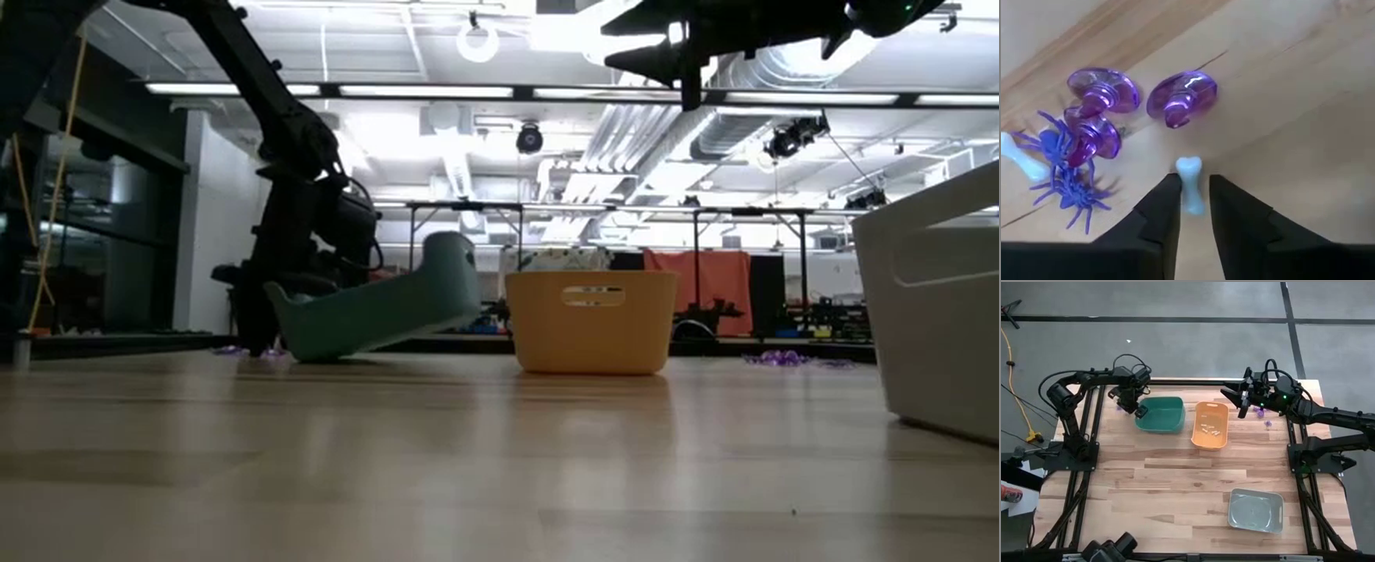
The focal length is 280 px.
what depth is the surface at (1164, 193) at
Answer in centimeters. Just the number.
8.4

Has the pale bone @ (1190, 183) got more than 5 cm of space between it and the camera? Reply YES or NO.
YES

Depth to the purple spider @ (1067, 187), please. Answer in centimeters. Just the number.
10.3

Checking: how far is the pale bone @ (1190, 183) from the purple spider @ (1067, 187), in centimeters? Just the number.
4.7

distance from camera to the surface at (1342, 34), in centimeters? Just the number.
7.3

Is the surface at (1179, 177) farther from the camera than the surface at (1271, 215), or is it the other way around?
surface at (1179, 177)

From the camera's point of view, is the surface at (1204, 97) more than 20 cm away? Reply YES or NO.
NO

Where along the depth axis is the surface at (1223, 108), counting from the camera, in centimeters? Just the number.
8.5

